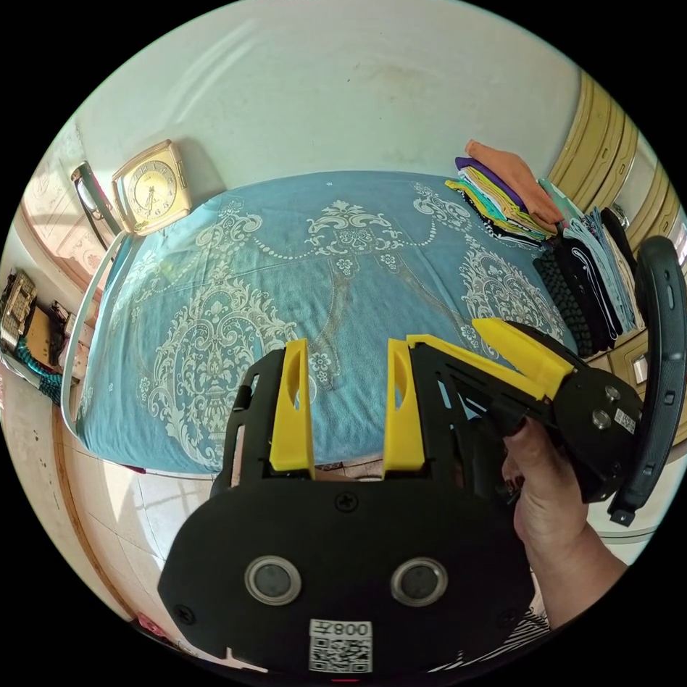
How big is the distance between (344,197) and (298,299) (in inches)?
20.76

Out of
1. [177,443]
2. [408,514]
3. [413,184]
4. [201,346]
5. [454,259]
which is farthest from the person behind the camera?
[413,184]

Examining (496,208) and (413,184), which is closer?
(496,208)

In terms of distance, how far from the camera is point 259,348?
451 millimetres

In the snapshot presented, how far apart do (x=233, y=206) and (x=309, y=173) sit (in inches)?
15.92

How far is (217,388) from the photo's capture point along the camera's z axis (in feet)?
1.331

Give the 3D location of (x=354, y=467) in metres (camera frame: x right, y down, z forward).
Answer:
(0.053, 0.607, 0.885)

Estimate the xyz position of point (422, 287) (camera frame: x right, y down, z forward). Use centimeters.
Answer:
(21.8, -15.6, 52.6)

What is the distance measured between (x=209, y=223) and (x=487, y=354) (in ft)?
3.553

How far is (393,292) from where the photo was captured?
517 millimetres

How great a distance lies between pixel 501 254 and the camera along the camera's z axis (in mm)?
607

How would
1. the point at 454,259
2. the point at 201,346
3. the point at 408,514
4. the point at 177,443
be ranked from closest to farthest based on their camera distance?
the point at 408,514 < the point at 177,443 < the point at 201,346 < the point at 454,259

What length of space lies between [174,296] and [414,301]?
0.736 meters

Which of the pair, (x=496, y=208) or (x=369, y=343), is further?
(x=496, y=208)

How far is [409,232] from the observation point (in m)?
0.622

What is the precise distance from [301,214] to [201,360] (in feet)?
1.928

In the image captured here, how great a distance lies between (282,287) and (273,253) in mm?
148

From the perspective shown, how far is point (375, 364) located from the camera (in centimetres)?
43.7

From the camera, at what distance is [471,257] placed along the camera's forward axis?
584 millimetres

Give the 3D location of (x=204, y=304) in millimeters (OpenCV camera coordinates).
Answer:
(-400, -114, 503)

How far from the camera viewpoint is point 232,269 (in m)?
0.554

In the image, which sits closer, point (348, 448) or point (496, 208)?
point (348, 448)

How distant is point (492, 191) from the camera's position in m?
0.570
